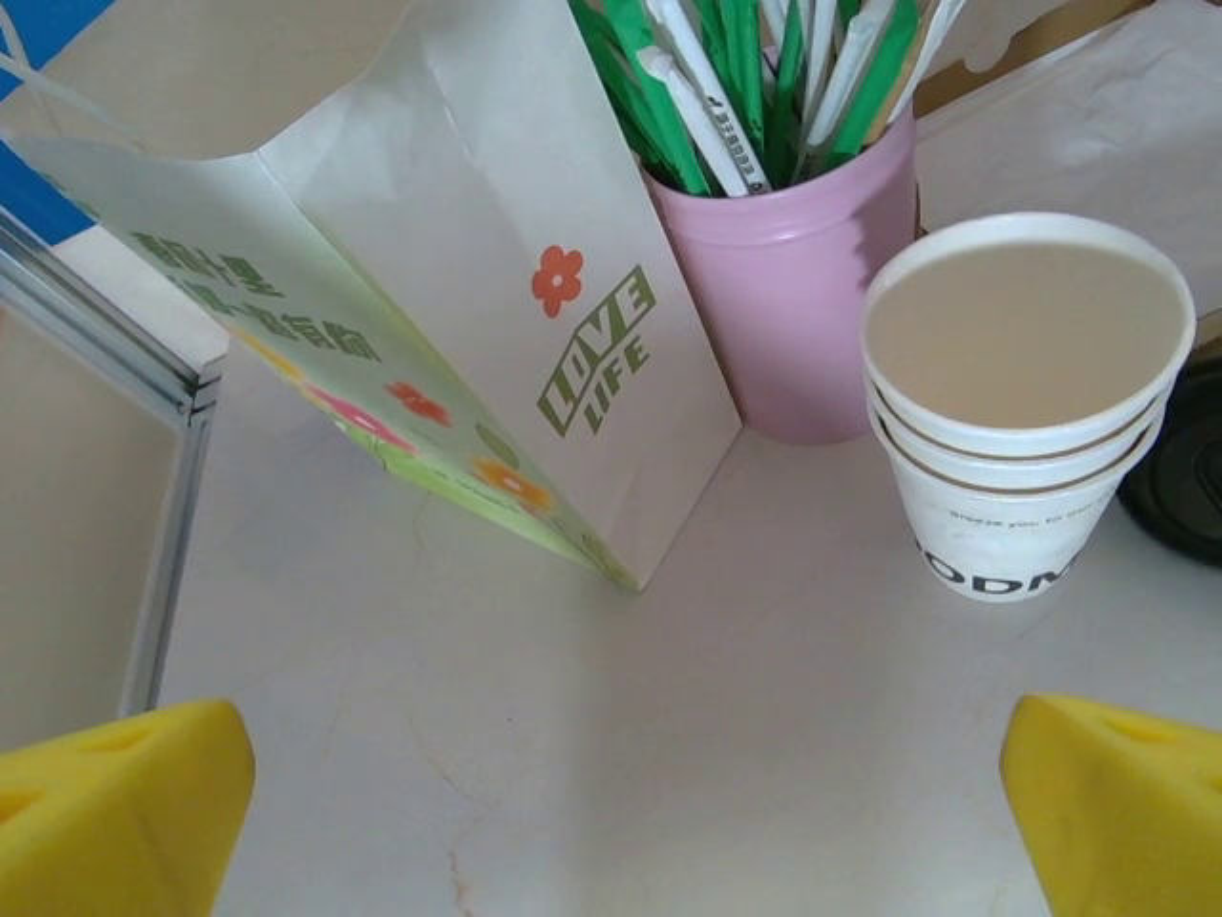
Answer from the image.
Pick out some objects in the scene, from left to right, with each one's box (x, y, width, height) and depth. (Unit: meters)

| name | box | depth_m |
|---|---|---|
| white paper bag | [0, 0, 739, 586] | 0.217 |
| green wrapped straw | [605, 0, 105, 197] | 0.252 |
| pink cup | [649, 113, 267, 332] | 0.302 |
| green wrapped straw | [718, 0, 27, 113] | 0.262 |
| green wrapped straw | [729, 0, 37, 159] | 0.254 |
| green wrapped straw | [766, 0, 38, 187] | 0.302 |
| green wrapped straw | [823, 0, 97, 170] | 0.241 |
| white paper cup | [863, 214, 332, 243] | 0.225 |
| white paper cup | [869, 386, 298, 105] | 0.211 |
| white paper cup | [871, 413, 288, 191] | 0.262 |
| white napkin | [918, 0, 304, 315] | 0.390 |

